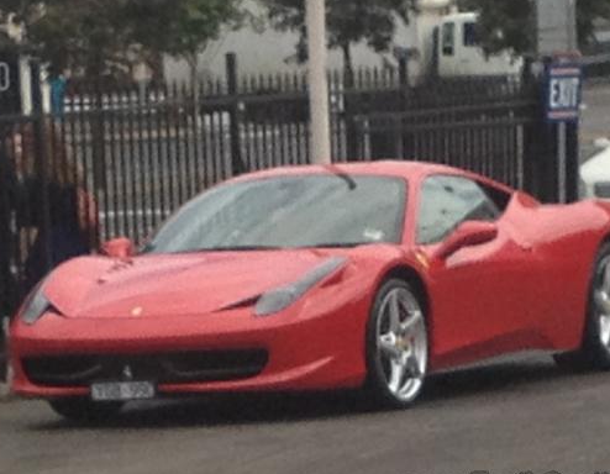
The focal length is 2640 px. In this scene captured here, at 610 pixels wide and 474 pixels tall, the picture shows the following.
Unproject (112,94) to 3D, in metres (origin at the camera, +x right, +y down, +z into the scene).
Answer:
(-1.24, -0.92, 17.08)

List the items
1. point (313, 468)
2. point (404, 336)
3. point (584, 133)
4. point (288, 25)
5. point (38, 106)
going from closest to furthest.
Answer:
point (313, 468)
point (404, 336)
point (38, 106)
point (584, 133)
point (288, 25)

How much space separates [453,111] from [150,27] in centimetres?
3014

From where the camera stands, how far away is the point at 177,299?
13.0m

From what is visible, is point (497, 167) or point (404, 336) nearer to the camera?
point (404, 336)

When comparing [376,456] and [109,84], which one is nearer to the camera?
[376,456]

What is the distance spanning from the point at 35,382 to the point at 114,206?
3950 millimetres

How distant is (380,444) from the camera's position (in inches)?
465

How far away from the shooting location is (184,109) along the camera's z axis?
56.4ft

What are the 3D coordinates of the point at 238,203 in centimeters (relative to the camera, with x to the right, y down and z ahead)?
(-36, -18, 1429)

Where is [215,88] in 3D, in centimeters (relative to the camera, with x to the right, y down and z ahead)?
(-61, -102, 1806)

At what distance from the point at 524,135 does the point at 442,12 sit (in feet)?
161

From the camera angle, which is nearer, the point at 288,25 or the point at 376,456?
the point at 376,456

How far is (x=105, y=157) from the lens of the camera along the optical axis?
16818 millimetres

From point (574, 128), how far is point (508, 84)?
90cm

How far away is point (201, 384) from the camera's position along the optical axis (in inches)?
508

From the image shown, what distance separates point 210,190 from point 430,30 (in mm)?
55381

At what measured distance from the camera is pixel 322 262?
43.2ft

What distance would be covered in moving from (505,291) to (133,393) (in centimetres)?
239

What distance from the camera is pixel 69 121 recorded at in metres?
16.3

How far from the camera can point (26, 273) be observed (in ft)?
52.1

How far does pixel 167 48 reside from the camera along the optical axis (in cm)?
5122

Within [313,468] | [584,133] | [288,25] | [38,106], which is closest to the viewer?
[313,468]
